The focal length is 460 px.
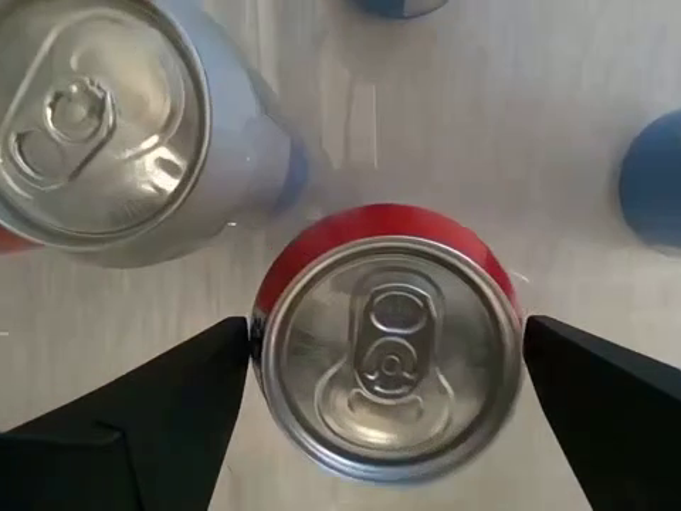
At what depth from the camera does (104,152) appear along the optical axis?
0.314 feet

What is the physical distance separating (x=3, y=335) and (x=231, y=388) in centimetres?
19.1

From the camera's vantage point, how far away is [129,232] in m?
0.10

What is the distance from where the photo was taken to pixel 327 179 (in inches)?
8.17

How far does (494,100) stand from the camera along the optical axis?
7.92 inches

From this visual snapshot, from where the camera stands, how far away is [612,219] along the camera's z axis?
205mm

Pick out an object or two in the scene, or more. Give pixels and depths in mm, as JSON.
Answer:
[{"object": "silver can", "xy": [85, 121], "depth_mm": 94}, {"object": "red can", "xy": [386, 349], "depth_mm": 95}]

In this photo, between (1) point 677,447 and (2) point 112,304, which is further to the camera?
(2) point 112,304

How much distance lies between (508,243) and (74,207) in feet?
0.57

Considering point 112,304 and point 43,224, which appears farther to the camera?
point 112,304

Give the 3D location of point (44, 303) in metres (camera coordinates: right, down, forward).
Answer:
(-0.141, 0.023, 0.219)

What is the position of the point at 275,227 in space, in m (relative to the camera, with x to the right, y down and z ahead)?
(-0.029, -0.013, 0.211)

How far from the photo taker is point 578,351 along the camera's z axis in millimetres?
84

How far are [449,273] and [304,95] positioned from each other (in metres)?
0.14

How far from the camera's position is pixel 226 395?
0.299 feet

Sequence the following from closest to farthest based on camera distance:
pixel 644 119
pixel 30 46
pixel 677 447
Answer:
pixel 677 447, pixel 30 46, pixel 644 119

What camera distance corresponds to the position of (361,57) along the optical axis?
0.659 ft
